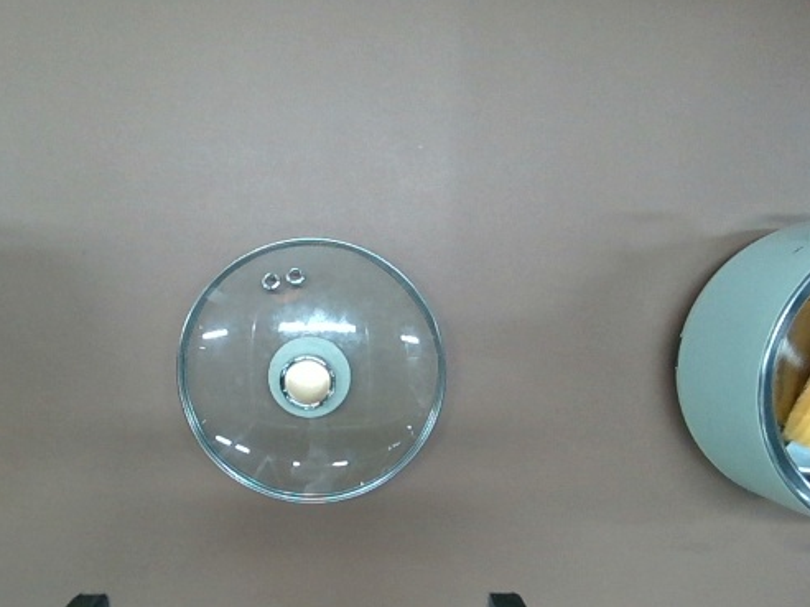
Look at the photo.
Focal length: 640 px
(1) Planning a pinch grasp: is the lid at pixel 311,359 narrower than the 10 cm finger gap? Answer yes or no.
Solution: No
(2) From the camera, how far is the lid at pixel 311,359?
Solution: 0.524 m
